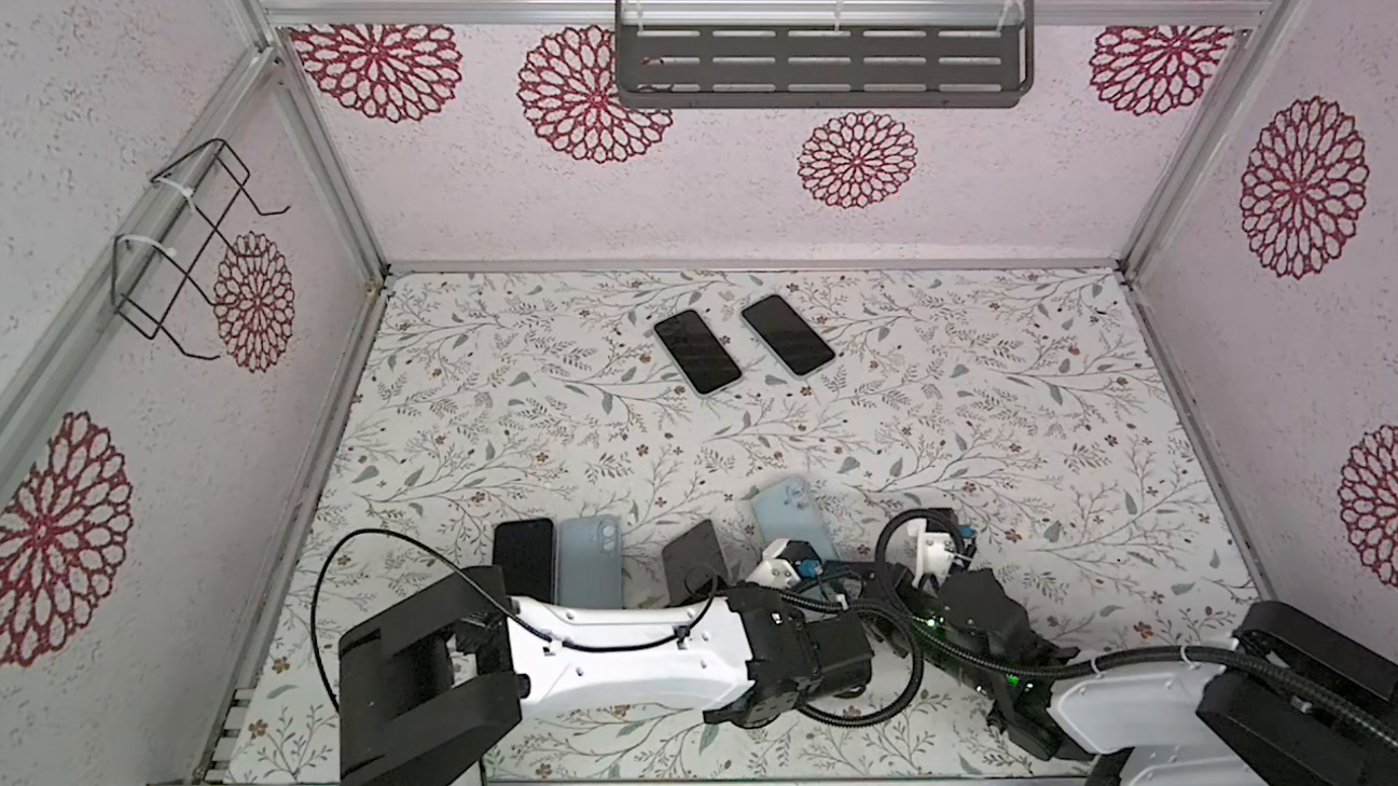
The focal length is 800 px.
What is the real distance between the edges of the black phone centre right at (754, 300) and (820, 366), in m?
0.143
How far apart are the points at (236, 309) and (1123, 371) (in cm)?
114.6
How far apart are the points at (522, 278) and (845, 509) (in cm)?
60.0
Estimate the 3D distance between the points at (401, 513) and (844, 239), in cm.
74.6
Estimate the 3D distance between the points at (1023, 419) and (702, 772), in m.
0.595
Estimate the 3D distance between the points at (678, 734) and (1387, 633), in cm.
73.0
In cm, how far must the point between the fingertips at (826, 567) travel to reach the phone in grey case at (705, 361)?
36.3
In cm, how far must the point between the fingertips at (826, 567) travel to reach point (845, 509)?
13.3
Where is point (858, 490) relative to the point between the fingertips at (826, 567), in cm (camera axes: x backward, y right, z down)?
-13.7, 5.8, -5.8
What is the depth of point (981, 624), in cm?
66.2
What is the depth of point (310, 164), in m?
1.092
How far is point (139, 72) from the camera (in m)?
0.769
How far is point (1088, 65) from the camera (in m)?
1.032
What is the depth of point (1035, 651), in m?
0.701
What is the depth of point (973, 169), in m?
1.160
